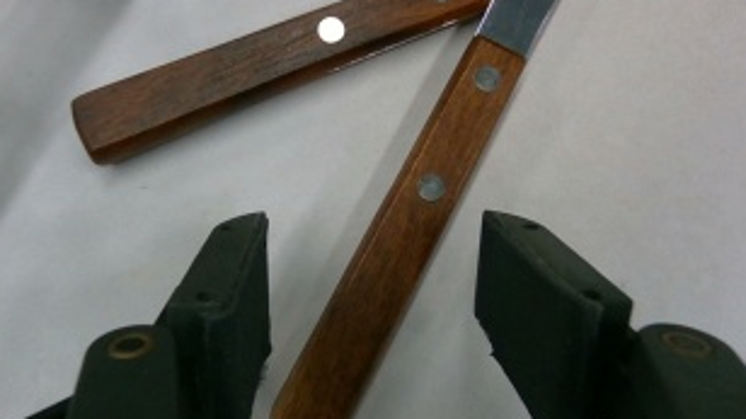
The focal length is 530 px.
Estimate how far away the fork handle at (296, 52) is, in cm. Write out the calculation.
Real size: about 1.3 cm
Endpoints: (285, 23), (306, 77)
Size in pixels = sqrt((306 - 285)^2 + (77 - 23)^2) = 58 px
Distance from the camera = focal length * real size / size in pixels = 530 * 1.3 / 58 = 11.9 cm
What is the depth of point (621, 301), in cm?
6.8
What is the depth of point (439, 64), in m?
0.128
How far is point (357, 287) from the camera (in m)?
0.115
